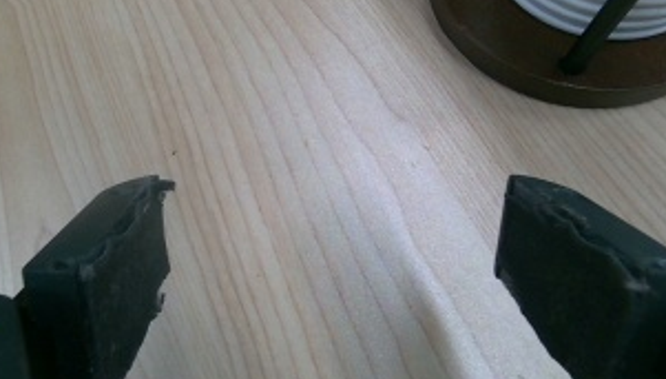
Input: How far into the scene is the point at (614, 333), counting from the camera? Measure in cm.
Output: 7.0 cm.
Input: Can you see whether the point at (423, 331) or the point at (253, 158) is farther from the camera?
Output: The point at (253, 158).
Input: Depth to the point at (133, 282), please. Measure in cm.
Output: 7.9 cm.
